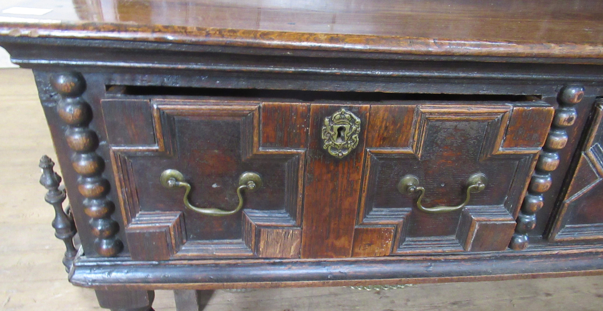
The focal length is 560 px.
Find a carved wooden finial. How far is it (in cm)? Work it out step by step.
Location: (60, 215)
Endpoints: (44, 154), (69, 271)
Span in the image = sqrt((69 - 44)**2 + (271 - 154)**2) = 120 px
Physical span ~ 17.0 cm
Depth = focal length * physical span / span in the image = 560 * 17.0 / 120 = 79.3 cm
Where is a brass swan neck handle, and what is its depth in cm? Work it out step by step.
Location: (243, 184)
Endpoints: (161, 184), (260, 186)
Span in the image = sqrt((260 - 161)**2 + (186 - 184)**2) = 99 px
Physical span ~ 11.3 cm
Depth = focal length * physical span / span in the image = 560 * 11.3 / 99 = 63.9 cm
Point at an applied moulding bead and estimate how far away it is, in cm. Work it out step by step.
Location: (546, 163)
Endpoints: (516, 249), (575, 85)
Span in the image = sqrt((575 - 516)**2 + (249 - 85)**2) = 174 px
Physical span ~ 20.8 cm
Depth = focal length * physical span / span in the image = 560 * 20.8 / 174 = 66.9 cm
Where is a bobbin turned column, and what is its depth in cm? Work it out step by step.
Location: (86, 160)
Endpoints: (64, 74), (111, 256)
Span in the image = sqrt((111 - 64)**2 + (256 - 74)**2) = 188 px
Physical span ~ 20.9 cm
Depth = focal length * physical span / span in the image = 560 * 20.9 / 188 = 62.3 cm
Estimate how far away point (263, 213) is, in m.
0.670
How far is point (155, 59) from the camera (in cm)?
57.2
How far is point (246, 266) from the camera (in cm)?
70.6
